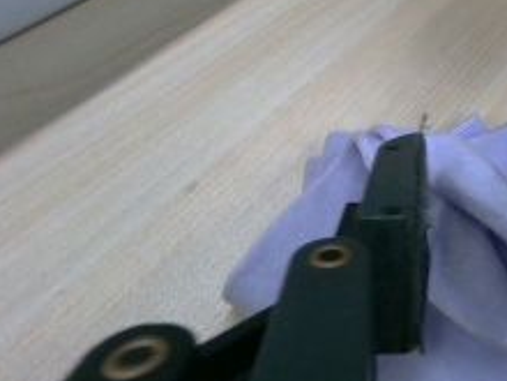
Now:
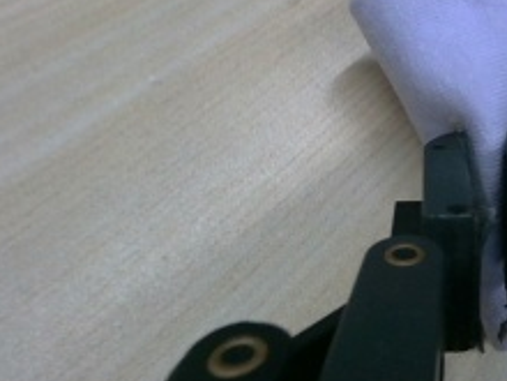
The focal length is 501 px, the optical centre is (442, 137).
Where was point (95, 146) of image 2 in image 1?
out of view
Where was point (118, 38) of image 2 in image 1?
[21, 255]
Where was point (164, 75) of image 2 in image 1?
[67, 283]
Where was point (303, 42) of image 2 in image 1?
[199, 226]
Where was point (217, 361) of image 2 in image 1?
on the gripper
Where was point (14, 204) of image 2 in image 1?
out of view
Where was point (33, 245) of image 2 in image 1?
out of view
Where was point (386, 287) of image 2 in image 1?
on the gripper
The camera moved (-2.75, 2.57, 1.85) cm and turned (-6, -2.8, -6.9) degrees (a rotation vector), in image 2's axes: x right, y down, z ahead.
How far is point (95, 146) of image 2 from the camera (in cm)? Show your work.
In image 1: out of view, so can't triangulate
Estimated depth ~ 10.0 cm
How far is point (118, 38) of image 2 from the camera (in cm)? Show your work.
In image 1: (21, 255)
Lens distortion: small
Corrected for the turn = (21, 255) rotated by (6, 2.8, 6.9) degrees = (59, 150)
Disparity in y = 150 - 38 = 112 px
Pixels from centre = 150 - 137 = 13 px
Depth = (focal length * move down - pixels from centre * move ahead) / disparity = (501 * 2.57 - 13 * 1.85) / 112 = (1287.57 - 24.05) / 112 = 1263.52 / 112 = 11.3 cm
